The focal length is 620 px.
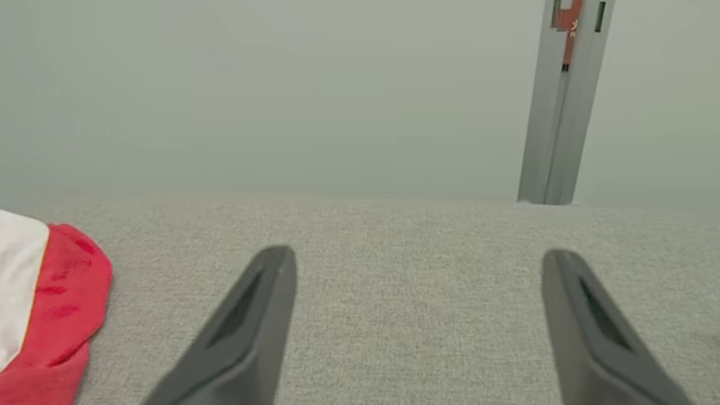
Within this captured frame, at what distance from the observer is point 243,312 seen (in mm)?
91

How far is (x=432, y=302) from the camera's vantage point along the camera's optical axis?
0.36 meters

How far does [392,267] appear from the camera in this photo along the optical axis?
1.285ft

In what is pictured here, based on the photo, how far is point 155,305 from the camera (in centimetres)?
35.6

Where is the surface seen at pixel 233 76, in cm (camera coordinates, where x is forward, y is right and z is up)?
(77.3, -15.6, 15.5)

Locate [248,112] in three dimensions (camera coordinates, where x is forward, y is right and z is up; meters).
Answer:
(0.790, -0.141, 0.113)

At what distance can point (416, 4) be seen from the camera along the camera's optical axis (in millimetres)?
727

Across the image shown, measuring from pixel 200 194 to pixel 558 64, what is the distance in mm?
471

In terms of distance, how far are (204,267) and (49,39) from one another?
0.52 metres

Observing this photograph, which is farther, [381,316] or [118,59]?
[118,59]

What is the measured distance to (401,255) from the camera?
1.340 ft

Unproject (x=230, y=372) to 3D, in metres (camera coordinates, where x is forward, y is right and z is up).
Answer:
(0.078, -0.016, -0.022)

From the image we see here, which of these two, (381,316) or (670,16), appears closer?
(381,316)

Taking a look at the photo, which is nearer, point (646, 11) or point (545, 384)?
point (545, 384)

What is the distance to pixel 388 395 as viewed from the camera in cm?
28.7

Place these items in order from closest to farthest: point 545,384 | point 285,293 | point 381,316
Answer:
point 285,293, point 545,384, point 381,316

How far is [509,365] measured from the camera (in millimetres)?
306

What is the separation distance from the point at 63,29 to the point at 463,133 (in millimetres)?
503

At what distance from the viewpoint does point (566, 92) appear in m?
0.76

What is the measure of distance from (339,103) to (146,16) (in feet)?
0.82

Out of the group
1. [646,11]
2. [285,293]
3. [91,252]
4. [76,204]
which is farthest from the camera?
[646,11]

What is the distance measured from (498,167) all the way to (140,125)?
1.530ft

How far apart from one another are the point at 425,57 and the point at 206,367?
2.323 feet
